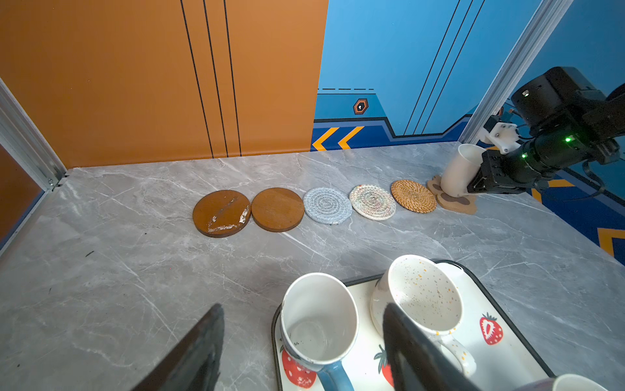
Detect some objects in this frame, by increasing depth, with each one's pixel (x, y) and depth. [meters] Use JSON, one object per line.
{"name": "white strawberry tray", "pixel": [505, 361], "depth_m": 0.306}
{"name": "brown wooden coaster", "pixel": [223, 213], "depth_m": 0.428}
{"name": "brown wooden coaster", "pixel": [277, 209], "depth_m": 0.448}
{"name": "light blue woven coaster", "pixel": [330, 206], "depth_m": 0.478}
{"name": "white woven coaster", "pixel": [372, 202], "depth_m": 0.500}
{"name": "brown flower-shaped coaster", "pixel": [466, 204], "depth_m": 0.526}
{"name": "brown flower-shaped coaster", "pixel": [412, 195], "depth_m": 0.534}

